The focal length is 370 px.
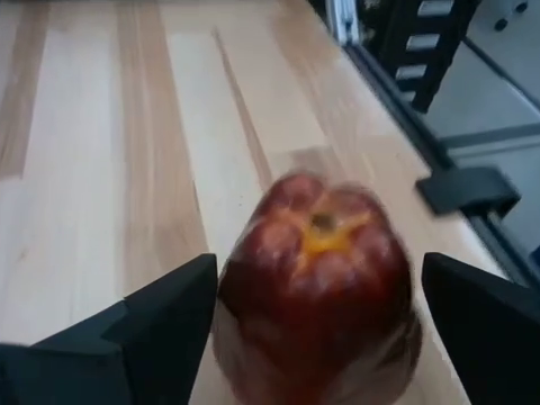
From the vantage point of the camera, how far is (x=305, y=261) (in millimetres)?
89

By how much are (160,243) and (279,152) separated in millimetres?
92

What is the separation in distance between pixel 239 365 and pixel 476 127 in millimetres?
1709

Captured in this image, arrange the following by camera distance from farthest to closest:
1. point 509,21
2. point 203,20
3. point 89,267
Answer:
1. point 509,21
2. point 203,20
3. point 89,267

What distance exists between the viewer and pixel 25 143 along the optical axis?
0.224 meters

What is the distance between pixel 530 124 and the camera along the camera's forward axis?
1.554 meters

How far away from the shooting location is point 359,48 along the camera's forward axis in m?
0.319

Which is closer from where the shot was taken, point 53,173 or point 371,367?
point 371,367

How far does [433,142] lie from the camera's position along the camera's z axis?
0.240 meters

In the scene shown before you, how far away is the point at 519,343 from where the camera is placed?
0.066 metres

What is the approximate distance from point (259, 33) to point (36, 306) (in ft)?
0.890

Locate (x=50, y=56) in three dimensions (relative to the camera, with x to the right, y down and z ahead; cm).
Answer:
(-16.5, -11.0, 28.3)

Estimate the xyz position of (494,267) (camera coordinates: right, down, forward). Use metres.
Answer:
(0.118, 0.034, 0.183)

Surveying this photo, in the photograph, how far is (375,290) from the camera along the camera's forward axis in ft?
0.289

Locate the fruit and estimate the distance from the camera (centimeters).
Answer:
(317, 281), 8.6 centimeters

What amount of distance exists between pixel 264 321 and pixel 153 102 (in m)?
0.206

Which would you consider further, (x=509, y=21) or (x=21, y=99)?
(x=509, y=21)

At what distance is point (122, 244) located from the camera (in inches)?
7.21
